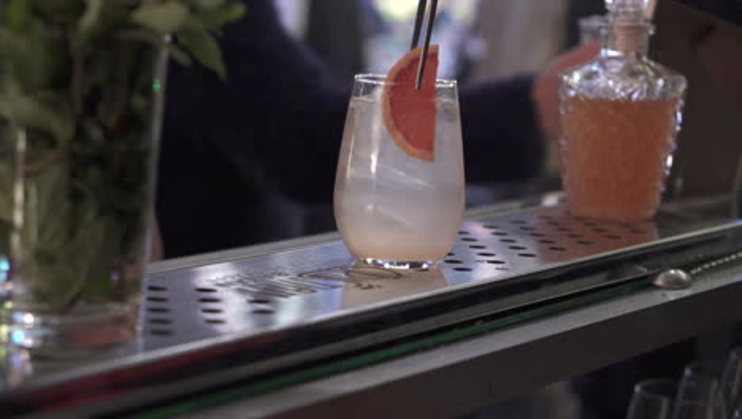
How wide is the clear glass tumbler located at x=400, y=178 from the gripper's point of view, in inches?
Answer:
3.2 in
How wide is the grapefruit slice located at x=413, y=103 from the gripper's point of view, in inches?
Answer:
1.3 in
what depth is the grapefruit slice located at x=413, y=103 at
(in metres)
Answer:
1.102 m
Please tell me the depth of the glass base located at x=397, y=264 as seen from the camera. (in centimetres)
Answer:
112.6 cm
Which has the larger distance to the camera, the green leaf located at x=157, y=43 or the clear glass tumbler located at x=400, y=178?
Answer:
the clear glass tumbler
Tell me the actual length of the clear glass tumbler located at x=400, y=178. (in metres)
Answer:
0.118 m
